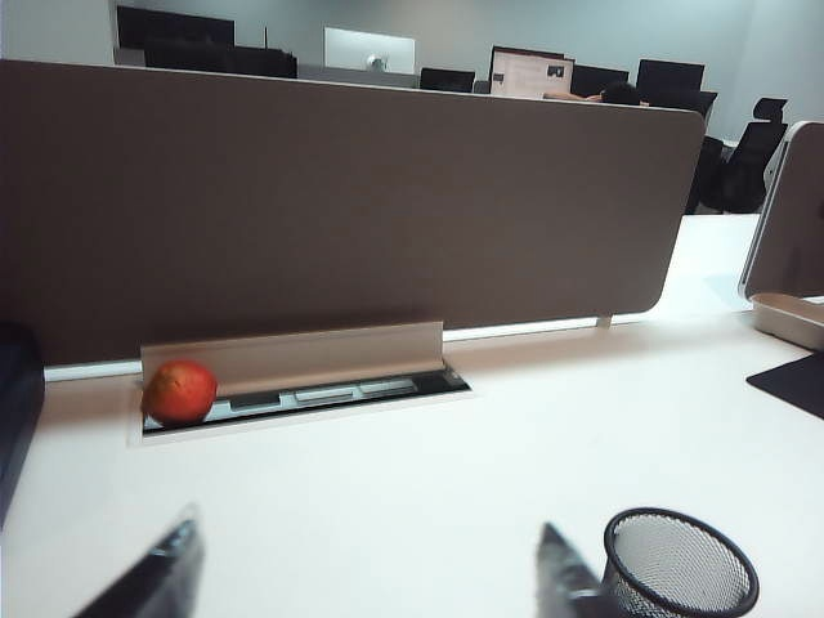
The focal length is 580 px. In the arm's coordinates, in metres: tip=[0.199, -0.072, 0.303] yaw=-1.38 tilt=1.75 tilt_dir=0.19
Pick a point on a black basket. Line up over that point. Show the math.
Black basket: pixel (671, 565)
Spot straight below the gripper: below the image
Offset right in the image ≈ 0.184 m
Offset up in the image ≈ 0.246 m
Image right, in the arm's axes = (cos(yaw), sin(yaw)) = (cos(-1.38), sin(-1.38)) = (0.190, -0.982)
Image up, in the arm's axes = (-sin(yaw), cos(yaw)) = (0.982, 0.190)
Move = offset right × image right + offset up × image up = 0.184 × (0.190, -0.982) + 0.246 × (0.982, 0.190) = (0.277, -0.134) m
Goal = tip + move = (0.199, -0.072) + (0.277, -0.134) = (0.476, -0.206) m
Distance to move = √(0.277² + (-0.134)²) = 0.308 m
Lined up already (within 0.02 m)? 0.308 ≥ 0.02, so no
